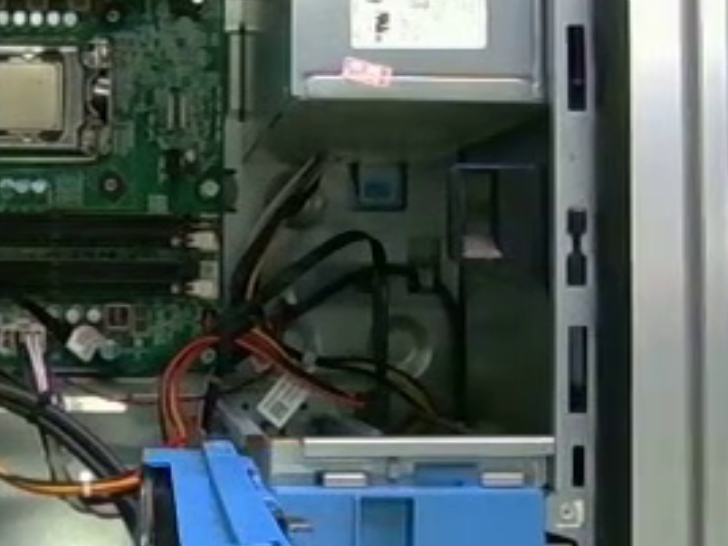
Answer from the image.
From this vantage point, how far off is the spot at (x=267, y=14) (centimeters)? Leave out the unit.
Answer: 39.3
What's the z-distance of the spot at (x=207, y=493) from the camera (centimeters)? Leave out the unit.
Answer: 16.3
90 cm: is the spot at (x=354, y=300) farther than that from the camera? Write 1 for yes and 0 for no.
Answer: 0
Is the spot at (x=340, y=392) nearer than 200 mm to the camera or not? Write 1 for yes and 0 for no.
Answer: 0
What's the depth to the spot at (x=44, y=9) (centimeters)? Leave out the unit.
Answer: 45.0
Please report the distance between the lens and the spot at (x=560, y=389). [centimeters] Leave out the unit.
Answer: 33.9
